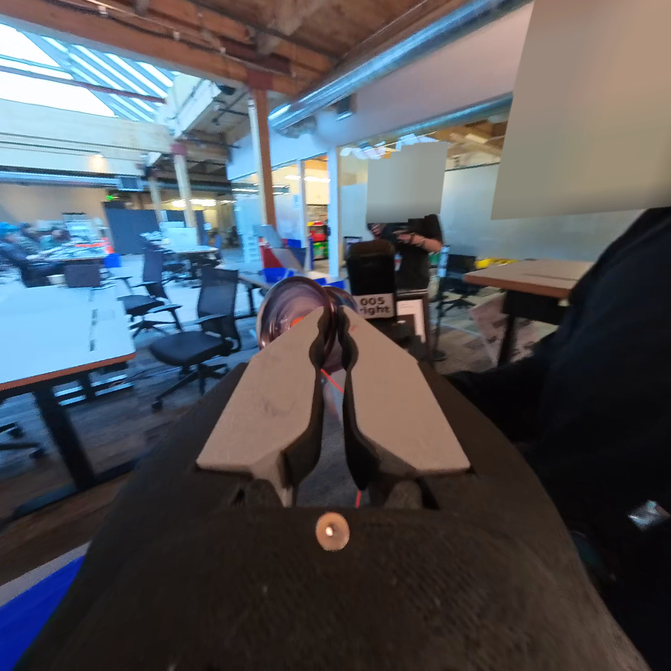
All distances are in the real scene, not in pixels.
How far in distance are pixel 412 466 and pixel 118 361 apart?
1.673 m

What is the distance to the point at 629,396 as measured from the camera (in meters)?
0.223

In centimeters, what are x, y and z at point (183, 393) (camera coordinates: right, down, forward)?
(-125.4, 48.1, 232.5)

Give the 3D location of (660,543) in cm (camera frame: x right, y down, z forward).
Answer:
(21.4, 13.7, 18.5)

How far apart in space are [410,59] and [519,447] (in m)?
3.290

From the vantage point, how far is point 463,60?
9.286 feet

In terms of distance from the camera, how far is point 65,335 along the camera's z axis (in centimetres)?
160.7

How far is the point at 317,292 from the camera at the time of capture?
149 millimetres

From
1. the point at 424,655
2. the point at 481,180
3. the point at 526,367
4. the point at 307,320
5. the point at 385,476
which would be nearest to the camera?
the point at 424,655

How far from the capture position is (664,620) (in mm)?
164

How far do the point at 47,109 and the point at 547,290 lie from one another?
783.9cm

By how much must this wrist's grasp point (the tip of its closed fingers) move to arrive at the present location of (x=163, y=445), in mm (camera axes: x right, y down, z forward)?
(-42, 42, -84)

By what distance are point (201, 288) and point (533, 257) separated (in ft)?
10.419

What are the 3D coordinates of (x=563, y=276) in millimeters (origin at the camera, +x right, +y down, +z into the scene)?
(842, -219, 1039)

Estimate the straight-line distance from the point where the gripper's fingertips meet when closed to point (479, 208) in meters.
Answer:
3.632

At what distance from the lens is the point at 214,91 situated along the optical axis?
446.7 centimetres

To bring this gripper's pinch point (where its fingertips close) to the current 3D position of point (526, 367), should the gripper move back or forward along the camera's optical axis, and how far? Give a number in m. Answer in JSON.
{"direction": "forward", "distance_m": 0.204}

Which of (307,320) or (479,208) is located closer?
(307,320)

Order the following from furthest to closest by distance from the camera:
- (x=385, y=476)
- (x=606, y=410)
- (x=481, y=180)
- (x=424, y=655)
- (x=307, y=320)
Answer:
(x=481, y=180) > (x=606, y=410) > (x=307, y=320) > (x=385, y=476) > (x=424, y=655)

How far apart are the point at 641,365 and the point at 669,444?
0.191 feet

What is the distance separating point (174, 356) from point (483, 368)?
263.9 centimetres

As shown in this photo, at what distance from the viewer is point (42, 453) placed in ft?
5.604

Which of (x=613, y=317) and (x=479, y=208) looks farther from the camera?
(x=479, y=208)

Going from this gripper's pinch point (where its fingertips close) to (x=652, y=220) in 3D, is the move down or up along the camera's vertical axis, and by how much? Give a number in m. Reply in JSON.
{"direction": "up", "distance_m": 0.085}

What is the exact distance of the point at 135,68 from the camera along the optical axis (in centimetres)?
460.8

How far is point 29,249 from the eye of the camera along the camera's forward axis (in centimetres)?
450.2

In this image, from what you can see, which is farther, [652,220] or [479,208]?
[479,208]
